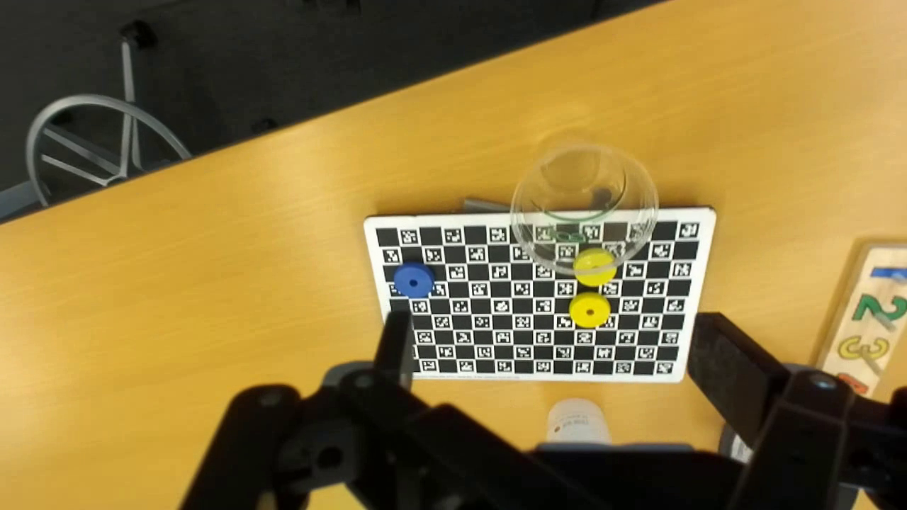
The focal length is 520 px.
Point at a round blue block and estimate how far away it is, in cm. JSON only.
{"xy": [414, 277], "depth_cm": 48.5}
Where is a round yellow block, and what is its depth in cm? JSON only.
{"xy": [590, 307], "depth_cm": 47.7}
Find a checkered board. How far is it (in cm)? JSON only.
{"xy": [496, 331], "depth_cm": 51.8}
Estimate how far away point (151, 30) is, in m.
1.519
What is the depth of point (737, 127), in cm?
40.9
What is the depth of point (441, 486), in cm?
8.6
